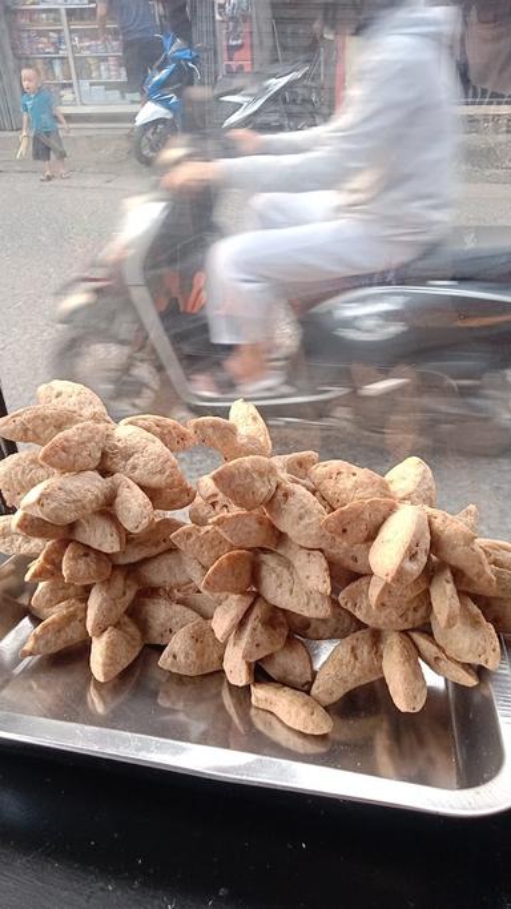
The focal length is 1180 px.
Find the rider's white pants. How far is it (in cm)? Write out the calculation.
Pixel: (289, 261)
Opposite edges: (206, 306), (377, 224)
Size in pixels = sqrt((377 - 206)**2 + (306 - 224)**2) = 190 px
Real size ~ 53.3 cm
Depth = focal length * real size / size in pixels = 1180 * 53.3 / 190 = 331.0 cm
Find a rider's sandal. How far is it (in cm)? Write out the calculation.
Pixel: (240, 389)
Opposite edges: (190, 383), (290, 386)
Size in pixels = sqrt((290 - 190)**2 + (386 - 383)**2) = 100 px
Real size ~ 29.5 cm
Depth = focal length * real size / size in pixels = 1180 * 29.5 / 100 = 348.1 cm
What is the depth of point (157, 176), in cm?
332.1
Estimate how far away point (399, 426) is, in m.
3.371
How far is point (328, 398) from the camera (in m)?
3.415
